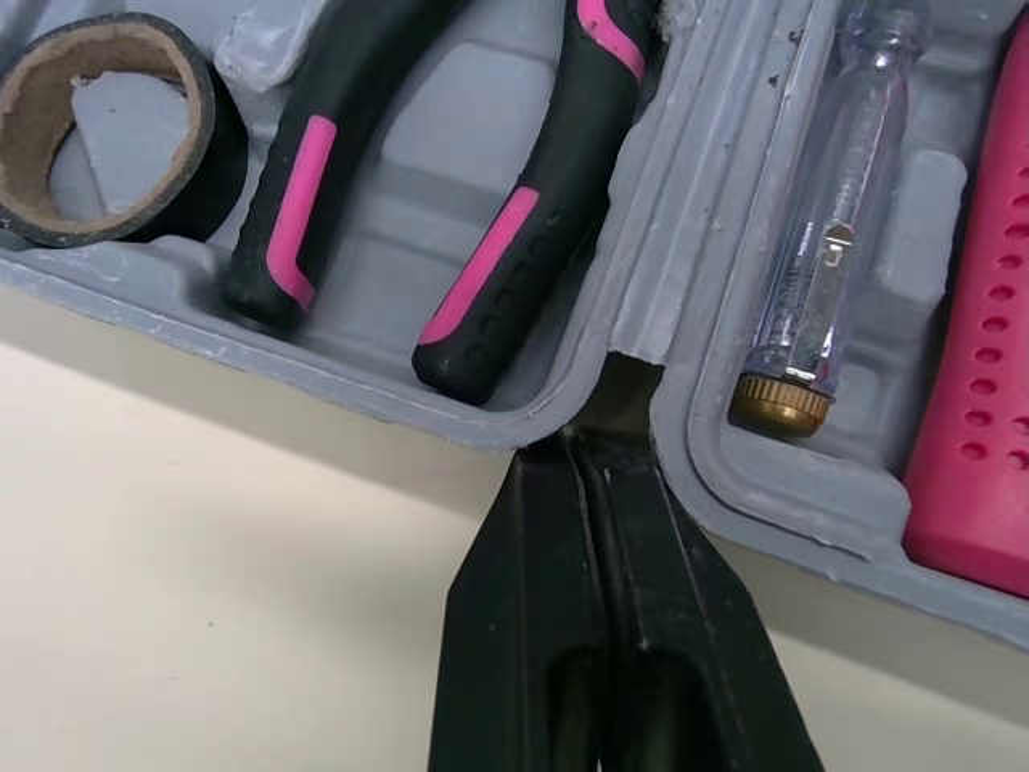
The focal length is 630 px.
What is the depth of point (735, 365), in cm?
8.5
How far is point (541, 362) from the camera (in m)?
0.101
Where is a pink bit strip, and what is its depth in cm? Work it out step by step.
Pixel: (319, 135)
Edge pixels: (288, 294), (312, 115)
Size in the image = sqrt((312 - 288)^2 + (294 - 115)^2) = 181 px
Actual size: about 3.0 cm
Depth = focal length * actual size / size in the image = 630 * 3.0 / 181 = 10.4 cm
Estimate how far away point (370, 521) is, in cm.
10.6
